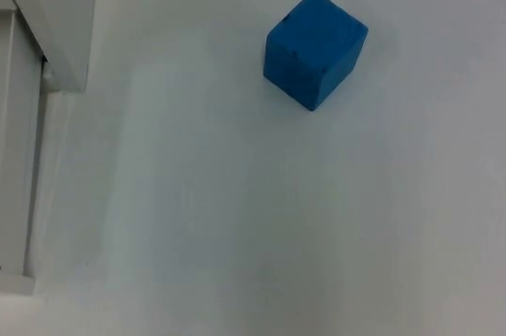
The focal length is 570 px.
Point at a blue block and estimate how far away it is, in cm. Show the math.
Position in the image: (314, 47)
Edge pixels: (282, 89), (342, 10)
Size in the image = sqrt((342 - 282)^2 + (89 - 10)^2) = 99 px
Real size ≈ 6.8 cm
Depth = focal length * real size / size in the image = 570 * 6.8 / 99 = 39.2 cm
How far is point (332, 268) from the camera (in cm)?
39.3
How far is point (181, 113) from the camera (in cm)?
43.4
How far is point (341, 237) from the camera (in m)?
0.400
